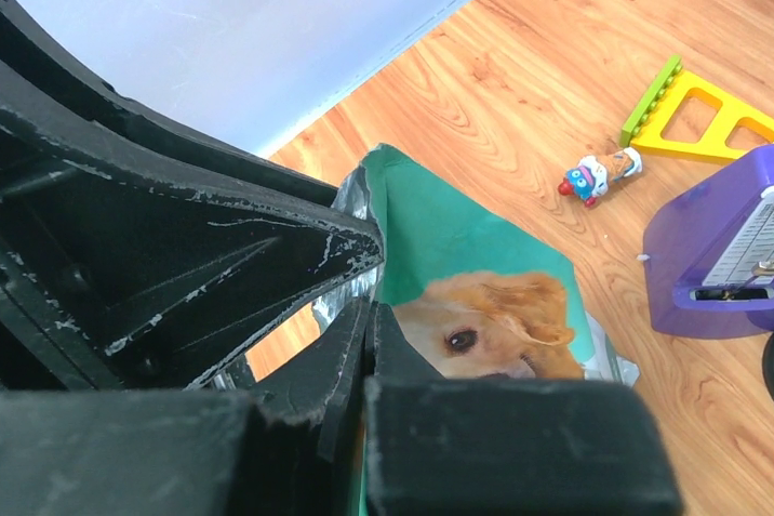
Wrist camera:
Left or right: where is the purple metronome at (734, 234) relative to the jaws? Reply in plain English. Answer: Right for the purple metronome at (734, 234).
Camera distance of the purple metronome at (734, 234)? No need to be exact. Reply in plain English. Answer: About 29 centimeters from the camera.
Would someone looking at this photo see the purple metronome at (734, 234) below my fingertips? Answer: No.
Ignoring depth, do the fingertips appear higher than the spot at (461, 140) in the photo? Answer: No.
